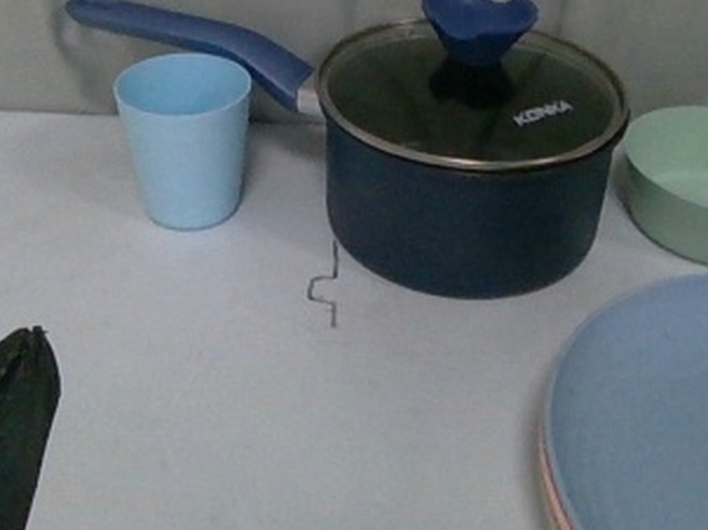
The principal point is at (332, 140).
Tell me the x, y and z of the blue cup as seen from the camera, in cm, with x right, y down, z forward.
(-7.4, 1.9, 52.5)
